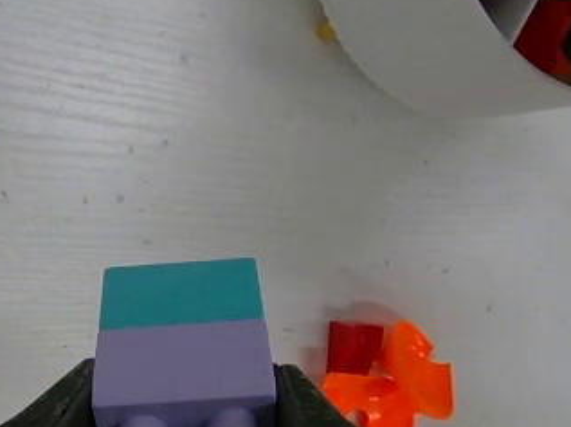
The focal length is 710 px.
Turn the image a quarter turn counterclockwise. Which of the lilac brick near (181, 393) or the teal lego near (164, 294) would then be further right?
the lilac brick

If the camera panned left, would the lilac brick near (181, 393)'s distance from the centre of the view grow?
no

